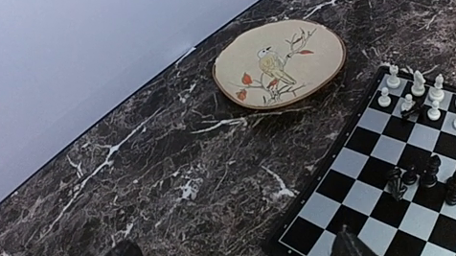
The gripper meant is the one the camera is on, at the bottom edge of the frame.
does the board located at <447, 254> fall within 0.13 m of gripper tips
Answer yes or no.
No.
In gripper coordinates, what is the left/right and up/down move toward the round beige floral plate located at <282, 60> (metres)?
right 0.074, down 0.088
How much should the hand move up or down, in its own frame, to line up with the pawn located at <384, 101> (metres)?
down 0.085
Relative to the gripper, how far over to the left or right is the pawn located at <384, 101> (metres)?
right 0.182
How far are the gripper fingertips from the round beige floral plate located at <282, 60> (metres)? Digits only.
0.423
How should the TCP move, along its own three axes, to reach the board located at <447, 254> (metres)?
right 0.190, down 0.143, forward 0.077
